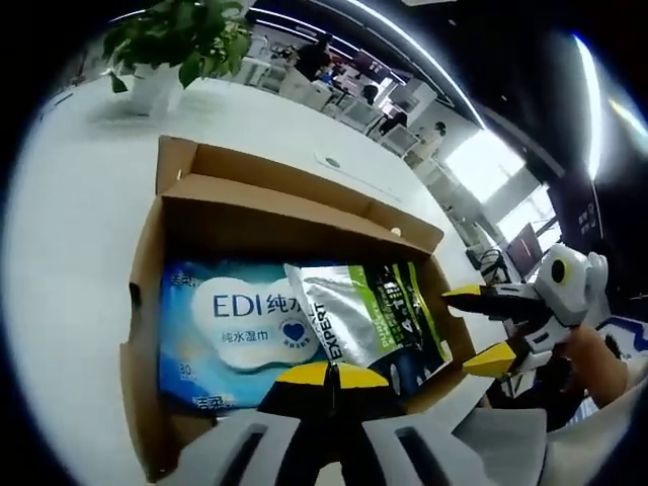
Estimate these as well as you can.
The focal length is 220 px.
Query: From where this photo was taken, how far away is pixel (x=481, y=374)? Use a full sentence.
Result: Pixel (x=481, y=374) sits 4.8 inches from the camera.
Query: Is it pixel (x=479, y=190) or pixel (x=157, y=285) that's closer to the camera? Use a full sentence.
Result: Depth-wise, of pixel (x=479, y=190) and pixel (x=157, y=285), the nearer is pixel (x=157, y=285).
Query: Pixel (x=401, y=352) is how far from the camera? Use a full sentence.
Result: Looking through the camera, pixel (x=401, y=352) is about 5.9 inches away.
